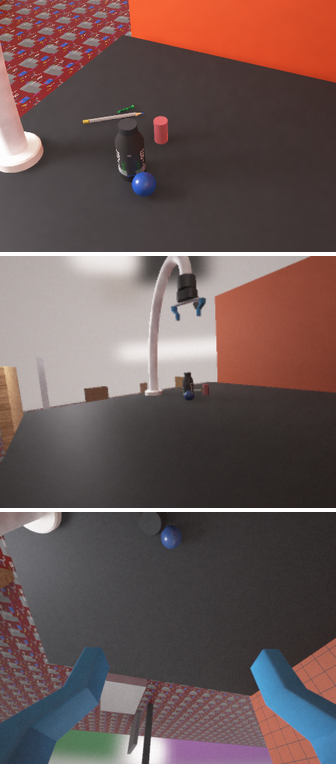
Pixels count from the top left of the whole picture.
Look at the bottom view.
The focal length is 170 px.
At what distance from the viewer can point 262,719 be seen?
2.481 ft

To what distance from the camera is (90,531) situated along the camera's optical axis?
33.8 cm

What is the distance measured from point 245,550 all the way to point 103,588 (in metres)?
0.349

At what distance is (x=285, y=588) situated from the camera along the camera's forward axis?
1.394ft

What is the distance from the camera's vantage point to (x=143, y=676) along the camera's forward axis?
0.726 meters

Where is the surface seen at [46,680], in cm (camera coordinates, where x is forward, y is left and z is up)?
(220.8, 160.8, -56.2)

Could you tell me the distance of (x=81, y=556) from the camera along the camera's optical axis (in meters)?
0.373

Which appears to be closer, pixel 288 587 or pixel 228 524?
pixel 228 524

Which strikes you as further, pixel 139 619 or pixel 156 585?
pixel 139 619

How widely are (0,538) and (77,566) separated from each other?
111.8cm

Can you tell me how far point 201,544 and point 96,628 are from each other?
383mm

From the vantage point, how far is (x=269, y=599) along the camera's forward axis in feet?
1.467

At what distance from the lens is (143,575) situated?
40.4 centimetres

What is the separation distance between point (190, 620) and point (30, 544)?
41.8 centimetres

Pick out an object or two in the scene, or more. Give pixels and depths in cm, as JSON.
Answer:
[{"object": "ball", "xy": [171, 537], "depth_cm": 30.9}]

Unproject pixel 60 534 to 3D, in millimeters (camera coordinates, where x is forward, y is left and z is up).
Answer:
(343, 222, 213)

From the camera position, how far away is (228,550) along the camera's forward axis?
0.361 m

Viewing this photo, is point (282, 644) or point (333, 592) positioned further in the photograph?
point (282, 644)
